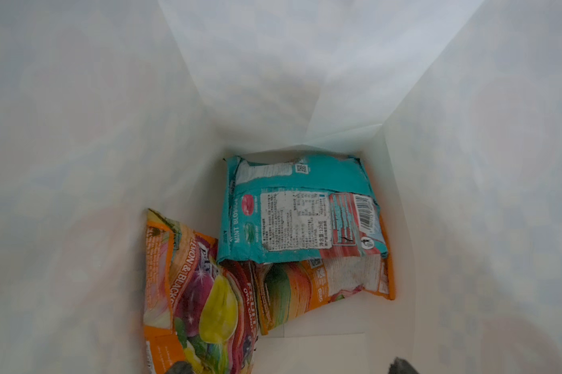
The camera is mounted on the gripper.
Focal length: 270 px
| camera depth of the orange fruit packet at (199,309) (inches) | 7.4 |
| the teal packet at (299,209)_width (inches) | 3.6 |
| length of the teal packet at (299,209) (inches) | 5.4 |
